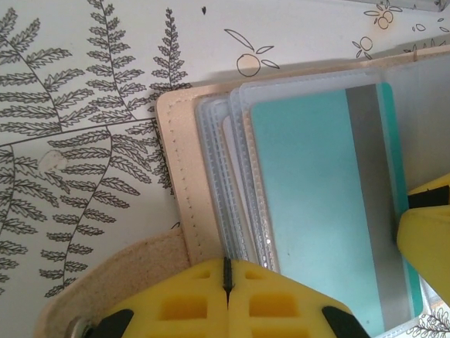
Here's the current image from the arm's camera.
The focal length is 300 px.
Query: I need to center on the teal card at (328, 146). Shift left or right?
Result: right
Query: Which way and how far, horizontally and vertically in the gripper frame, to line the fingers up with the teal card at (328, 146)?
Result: 0.032 m to the right / 0.035 m up
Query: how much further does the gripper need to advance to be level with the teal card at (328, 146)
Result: 0.020 m
